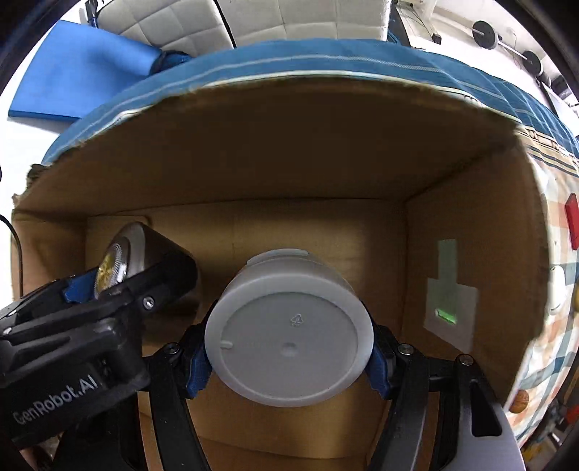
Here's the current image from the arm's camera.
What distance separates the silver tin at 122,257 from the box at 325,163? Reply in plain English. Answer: It's about 114 mm.
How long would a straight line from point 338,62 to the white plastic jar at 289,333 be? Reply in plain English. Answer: They're about 198 mm apart.
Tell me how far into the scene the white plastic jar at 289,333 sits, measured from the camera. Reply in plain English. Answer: Roughly 84 mm from the viewpoint.
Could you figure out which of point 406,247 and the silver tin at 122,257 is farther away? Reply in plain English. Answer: Point 406,247 is further.
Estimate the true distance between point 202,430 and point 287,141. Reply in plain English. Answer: approx 261 mm
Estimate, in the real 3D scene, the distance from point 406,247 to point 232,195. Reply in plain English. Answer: Straight line: 121 mm.
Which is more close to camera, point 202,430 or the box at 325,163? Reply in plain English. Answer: The box at 325,163 is closer to the camera.
